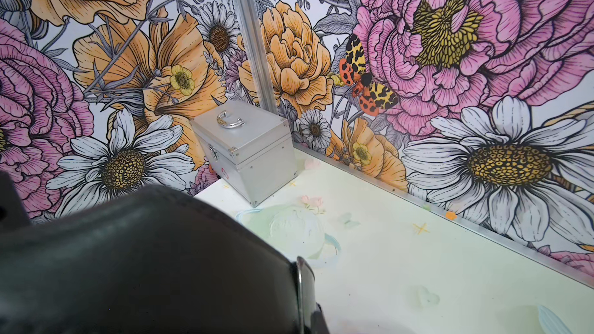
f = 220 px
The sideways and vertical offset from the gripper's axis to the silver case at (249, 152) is 11.2 cm to the left and 4.4 cm down.
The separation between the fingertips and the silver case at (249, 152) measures 42.1 cm.
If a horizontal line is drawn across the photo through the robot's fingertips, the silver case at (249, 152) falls above it.
